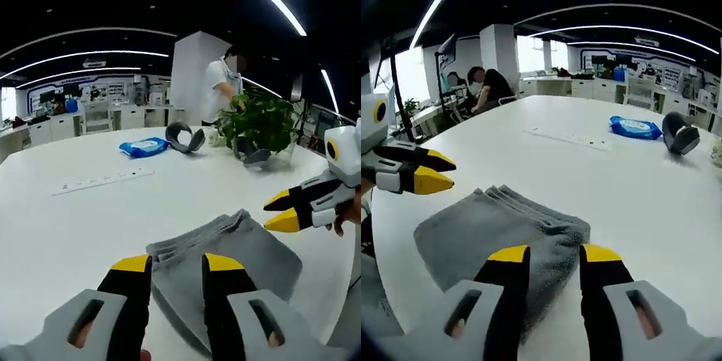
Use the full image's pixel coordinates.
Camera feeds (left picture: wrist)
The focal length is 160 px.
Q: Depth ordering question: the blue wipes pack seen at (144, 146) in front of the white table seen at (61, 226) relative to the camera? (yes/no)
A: no
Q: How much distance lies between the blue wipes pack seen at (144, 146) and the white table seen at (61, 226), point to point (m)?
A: 0.41 m
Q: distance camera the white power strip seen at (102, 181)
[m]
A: 0.39 m
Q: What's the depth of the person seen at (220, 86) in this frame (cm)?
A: 122 cm
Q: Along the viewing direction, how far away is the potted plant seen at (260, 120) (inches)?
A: 21 in
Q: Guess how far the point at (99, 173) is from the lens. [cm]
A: 42 cm
